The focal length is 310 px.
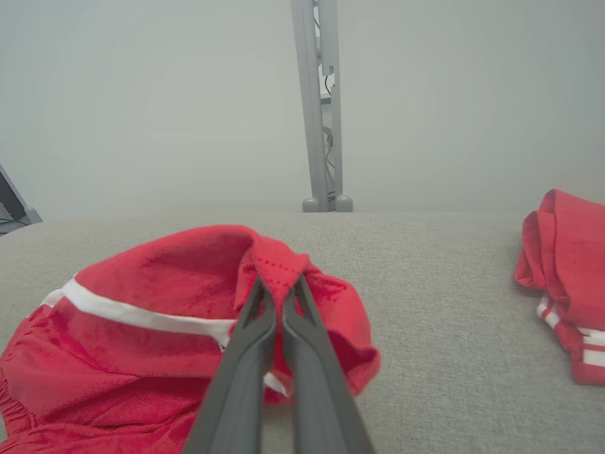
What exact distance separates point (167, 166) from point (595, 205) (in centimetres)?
77.5

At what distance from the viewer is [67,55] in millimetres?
662

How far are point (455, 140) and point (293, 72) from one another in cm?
33.1

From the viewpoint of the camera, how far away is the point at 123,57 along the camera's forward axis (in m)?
0.647

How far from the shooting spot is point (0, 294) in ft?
1.034

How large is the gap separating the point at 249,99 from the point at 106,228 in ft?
1.246

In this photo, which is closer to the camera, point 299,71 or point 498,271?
point 498,271

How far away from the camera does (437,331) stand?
0.224 meters

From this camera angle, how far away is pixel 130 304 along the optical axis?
0.130 meters

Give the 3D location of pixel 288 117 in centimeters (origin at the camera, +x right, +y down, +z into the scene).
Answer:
(-3.0, -22.2, 65.5)

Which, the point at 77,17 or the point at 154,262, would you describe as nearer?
the point at 154,262

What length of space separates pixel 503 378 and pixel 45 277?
45.3cm

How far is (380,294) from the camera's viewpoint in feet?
0.856

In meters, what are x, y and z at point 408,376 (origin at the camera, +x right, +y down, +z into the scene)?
(0.067, 0.095, 0.195)

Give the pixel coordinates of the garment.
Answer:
[155, 328]

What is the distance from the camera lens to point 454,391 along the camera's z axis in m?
0.184

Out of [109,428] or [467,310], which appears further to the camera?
[467,310]

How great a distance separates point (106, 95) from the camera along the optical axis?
69.7cm
